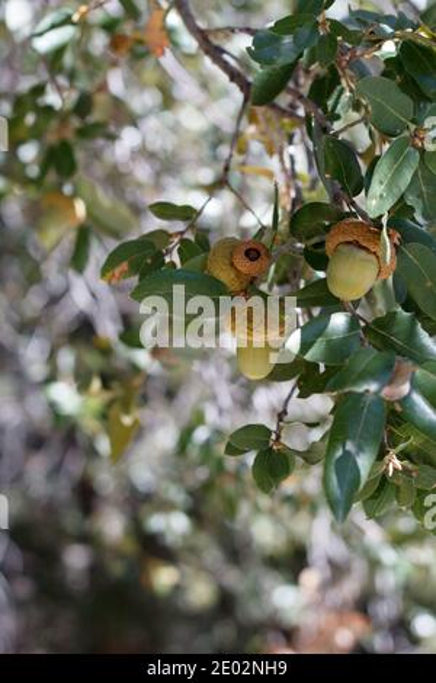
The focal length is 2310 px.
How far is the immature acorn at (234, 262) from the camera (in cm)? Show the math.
Opposite edges: (205, 265), (270, 265)
Real size ~ 2.5 cm
Size in the image = 270 - 205 = 65 px
Depth = focal length * real size / size in the image = 2310 * 2.5 / 65 = 88.8 cm
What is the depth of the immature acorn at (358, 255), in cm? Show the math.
Opposite edges: (350, 218), (350, 302)
Real size ~ 3.2 cm
Size in the image = 302 - 218 = 84 px
Depth = focal length * real size / size in the image = 2310 * 3.2 / 84 = 88.0 cm
